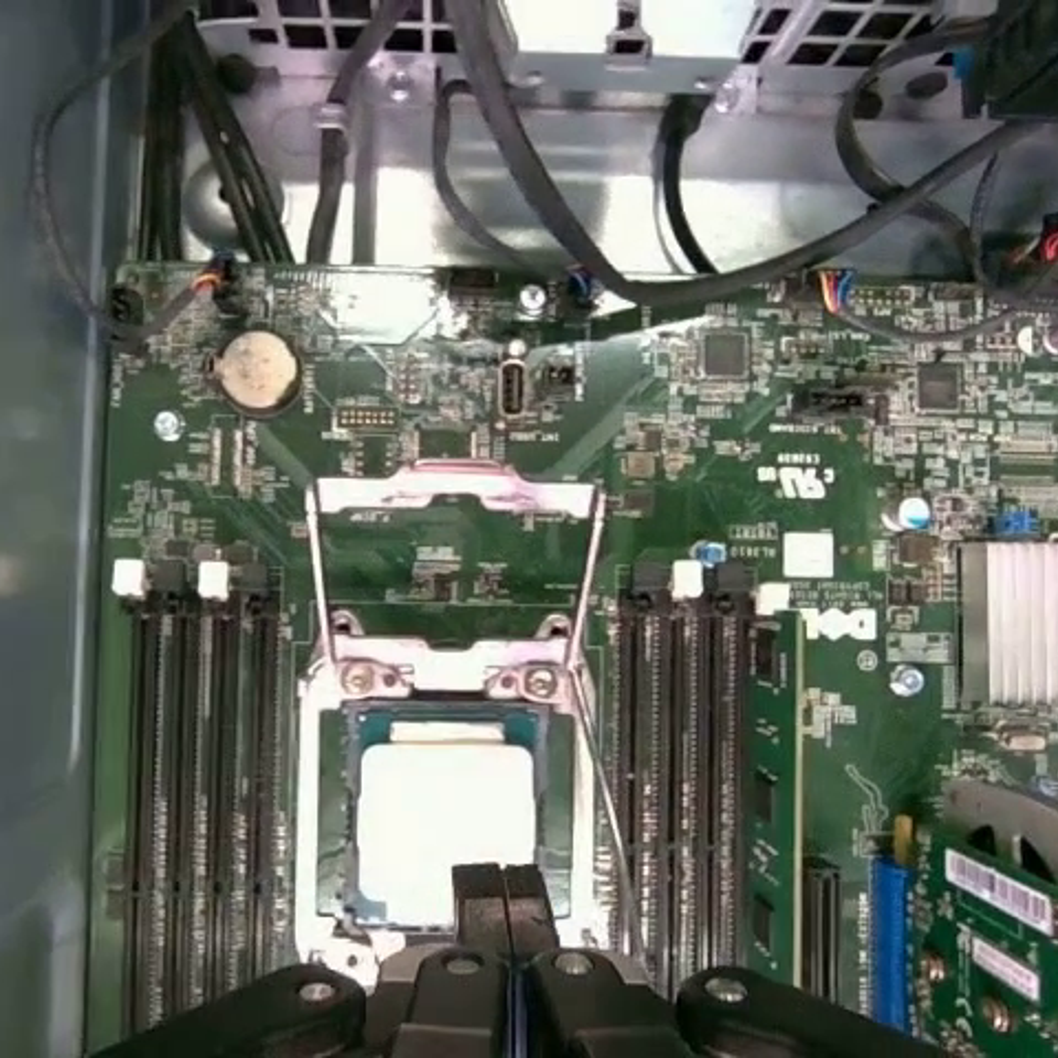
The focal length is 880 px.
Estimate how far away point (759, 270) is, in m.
0.225
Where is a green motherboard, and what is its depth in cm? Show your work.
Pixel: (790, 472)
Endpoints: (98, 657), (966, 657)
Span in the image = 966 − 98 = 868 px
Actual span ≈ 22.7 cm
Depth = focal length × actual span / span in the image = 880 × 22.7 / 868 = 23.0 cm
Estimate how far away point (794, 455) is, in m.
0.231
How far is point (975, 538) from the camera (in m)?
0.230
